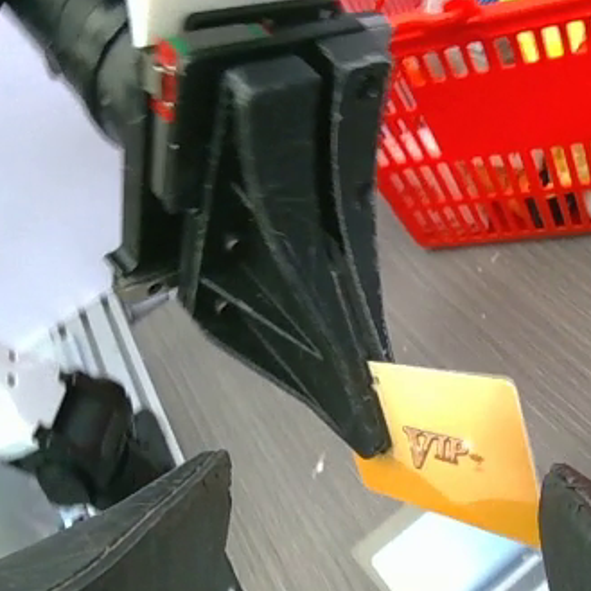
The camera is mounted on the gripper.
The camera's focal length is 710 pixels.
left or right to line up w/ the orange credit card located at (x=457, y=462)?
right
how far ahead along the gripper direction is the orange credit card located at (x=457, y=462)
3.4 centimeters
